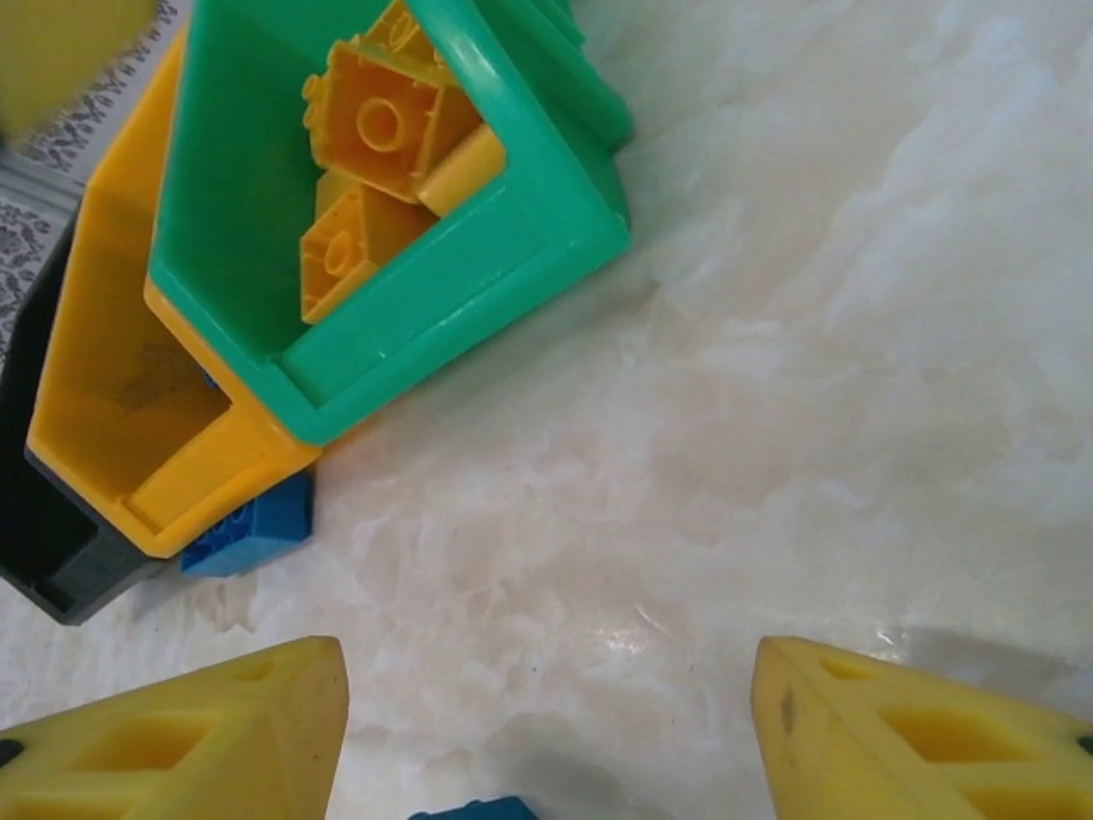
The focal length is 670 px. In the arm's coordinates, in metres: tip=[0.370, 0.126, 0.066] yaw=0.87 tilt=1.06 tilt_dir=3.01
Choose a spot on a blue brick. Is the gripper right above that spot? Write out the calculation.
Blue brick: pixel (267, 528)
Spot straight below the gripper: (741, 673)
Error right in the picture ≈ -0.167 m
Error up in the picture ≈ 0.049 m
Picture right, in the arm's axes = (cos(yaw), sin(yaw)) = (cos(0.87), sin(0.87)) = (0.645, 0.764)
Picture up, in the arm's axes = (-sin(yaw), cos(yaw)) = (-0.764, 0.645)
Move = error right · picture right + error up · picture up = -0.167 · (0.645, 0.764) + 0.049 · (-0.764, 0.645) = (-0.145, -0.096) m
New position = tip + move = (0.370, 0.126) + (-0.145, -0.096) = (0.225, 0.030) m
Length of the move = √((-0.145)² + (-0.096)²) = 0.174 m
Lined up (within 0.02 m)? 0.174 ≥ 0.02, so no
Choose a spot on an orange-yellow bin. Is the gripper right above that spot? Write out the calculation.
Orange-yellow bin: pixel (130, 388)
Spot straight below the gripper: (741, 673)
Error right in the picture ≈ -0.240 m
Error up in the picture ≈ 0.115 m
Picture right, in the arm's axes = (cos(yaw), sin(yaw)) = (cos(0.87), sin(0.87)) = (0.645, 0.764)
Picture up, in the arm's axes = (-sin(yaw), cos(yaw)) = (-0.764, 0.645)
Move = error right · picture right + error up · picture up = -0.240 · (0.645, 0.764) + 0.115 · (-0.764, 0.645) = (-0.243, -0.109) m
New position = tip + move = (0.370, 0.126) + (-0.243, -0.109) = (0.127, 0.017) m
Length of the move = √((-0.243)² + (-0.109)²) = 0.266 m
Lined up (within 0.02 m)? 0.266 ≥ 0.02, so no
